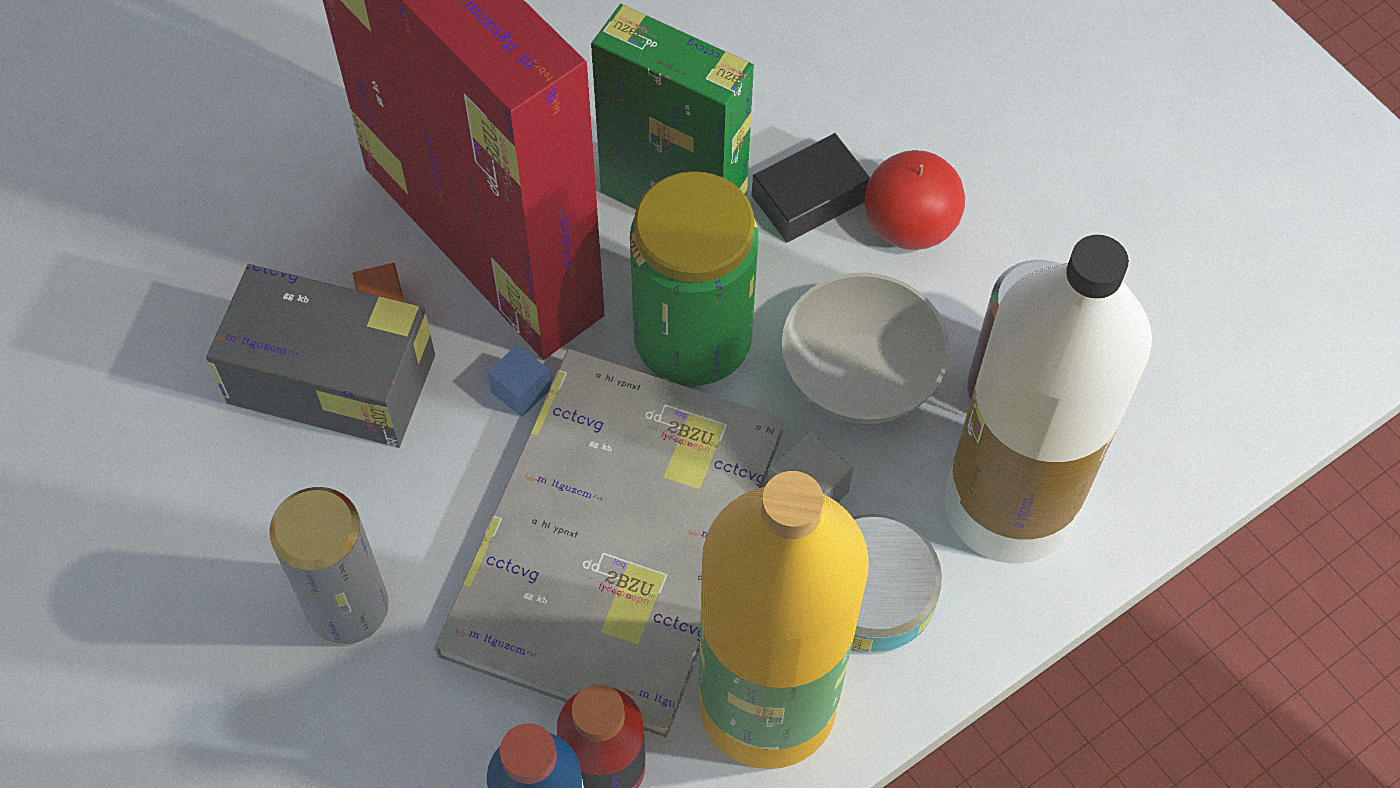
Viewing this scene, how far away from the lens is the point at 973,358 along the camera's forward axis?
1.30 meters

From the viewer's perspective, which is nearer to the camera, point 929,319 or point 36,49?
point 929,319

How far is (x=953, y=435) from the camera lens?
131.1cm

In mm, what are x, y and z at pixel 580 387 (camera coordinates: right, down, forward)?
(-81, -4, 1304)

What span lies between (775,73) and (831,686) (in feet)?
1.76

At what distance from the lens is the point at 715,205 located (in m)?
1.22

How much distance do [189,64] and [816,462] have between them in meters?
0.58

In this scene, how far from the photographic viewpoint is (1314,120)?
56.49 inches

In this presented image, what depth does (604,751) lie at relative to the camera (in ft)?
3.66

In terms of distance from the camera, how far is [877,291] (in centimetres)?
132.7

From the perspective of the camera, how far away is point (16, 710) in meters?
1.22

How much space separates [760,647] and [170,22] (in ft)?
2.47

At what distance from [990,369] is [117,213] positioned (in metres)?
0.66

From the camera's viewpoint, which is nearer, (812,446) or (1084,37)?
(812,446)

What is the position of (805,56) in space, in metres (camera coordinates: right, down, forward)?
(0.080, -0.255, 1.458)

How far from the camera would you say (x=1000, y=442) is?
3.732ft

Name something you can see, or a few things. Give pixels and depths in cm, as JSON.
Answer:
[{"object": "block", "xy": [519, 380], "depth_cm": 129.5}, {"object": "box", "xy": [483, 148], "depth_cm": 115.5}]

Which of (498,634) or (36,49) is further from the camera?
(36,49)
